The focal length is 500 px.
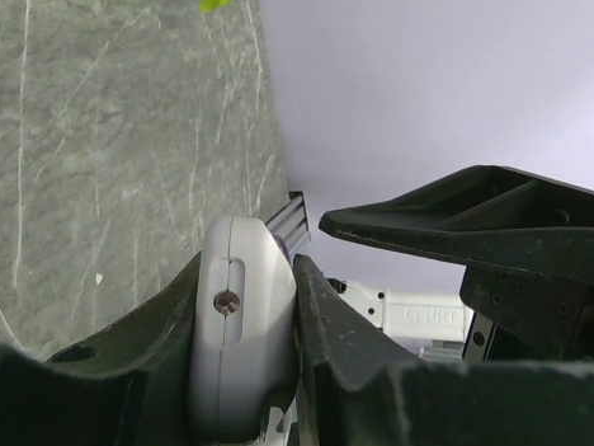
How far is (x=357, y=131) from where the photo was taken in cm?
77.2

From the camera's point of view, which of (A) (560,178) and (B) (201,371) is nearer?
(B) (201,371)

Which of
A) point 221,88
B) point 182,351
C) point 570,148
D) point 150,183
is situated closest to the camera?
point 182,351

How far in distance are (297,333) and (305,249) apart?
2.498ft

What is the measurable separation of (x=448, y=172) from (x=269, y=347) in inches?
27.57

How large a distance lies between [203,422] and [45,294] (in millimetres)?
325

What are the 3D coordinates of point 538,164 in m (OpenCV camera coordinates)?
(0.341, -0.083, 0.708)

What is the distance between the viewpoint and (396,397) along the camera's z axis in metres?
0.035

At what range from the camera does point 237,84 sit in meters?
0.653

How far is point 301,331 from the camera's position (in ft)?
0.323

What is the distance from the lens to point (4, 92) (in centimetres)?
33.6

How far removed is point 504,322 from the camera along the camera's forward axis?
0.650 feet

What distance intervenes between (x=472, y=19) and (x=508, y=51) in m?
0.064

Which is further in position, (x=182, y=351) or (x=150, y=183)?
(x=150, y=183)

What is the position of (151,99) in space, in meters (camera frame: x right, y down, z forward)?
(-0.145, -0.123, 0.486)

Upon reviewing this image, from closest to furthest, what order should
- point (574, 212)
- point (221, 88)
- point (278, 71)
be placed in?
1. point (574, 212)
2. point (221, 88)
3. point (278, 71)

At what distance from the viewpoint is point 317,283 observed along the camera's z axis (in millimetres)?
115

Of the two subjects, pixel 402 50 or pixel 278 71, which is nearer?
pixel 402 50

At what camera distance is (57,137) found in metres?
0.380

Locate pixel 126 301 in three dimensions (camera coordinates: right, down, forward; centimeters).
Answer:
(-15.7, 7.2, 45.4)

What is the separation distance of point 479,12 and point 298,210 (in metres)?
0.399

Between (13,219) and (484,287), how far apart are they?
0.312 m

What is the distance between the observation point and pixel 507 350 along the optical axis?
211mm
